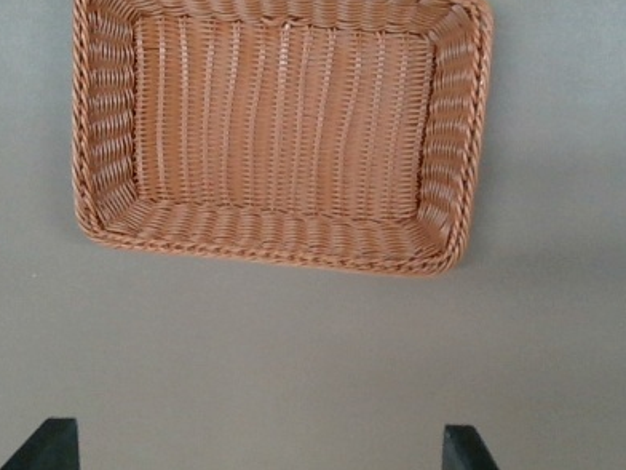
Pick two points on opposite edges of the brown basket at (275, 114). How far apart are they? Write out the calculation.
Real span: about 34.4 cm
Opposite edges: (74, 98), (479, 133)
Span in the image = sqrt((479 - 74)^2 + (133 - 98)^2) = 407 px
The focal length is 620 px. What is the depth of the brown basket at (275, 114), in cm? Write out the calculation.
Depth = focal length * real span / span in the image = 620 * 34.4 / 407 = 52.4 cm
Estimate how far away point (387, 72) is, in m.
0.566
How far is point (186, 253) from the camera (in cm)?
55.0
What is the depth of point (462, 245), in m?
0.536
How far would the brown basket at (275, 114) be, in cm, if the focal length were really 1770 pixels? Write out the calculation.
Depth = focal length * real span / span in the image = 1770 * 34.4 / 407 = 149.6 cm
